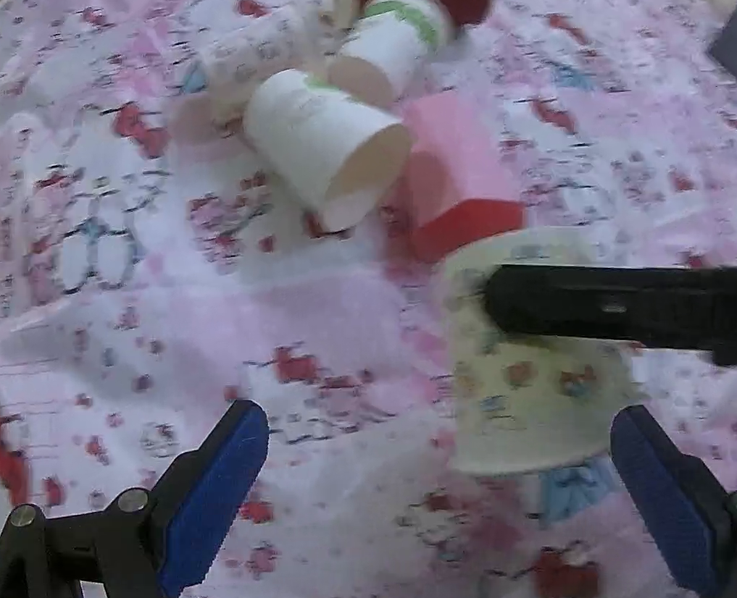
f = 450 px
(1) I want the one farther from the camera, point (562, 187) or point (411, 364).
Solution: point (562, 187)
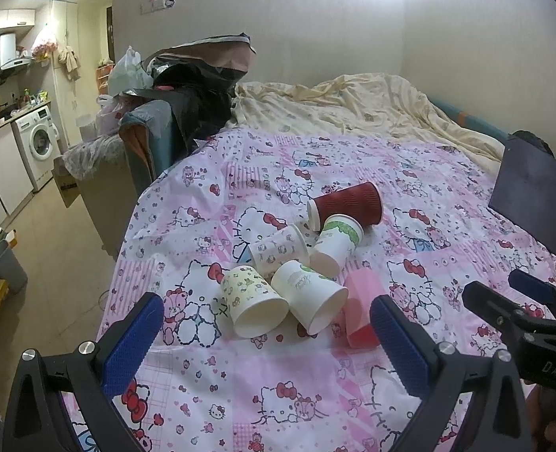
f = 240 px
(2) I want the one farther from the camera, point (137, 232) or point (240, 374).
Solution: point (137, 232)
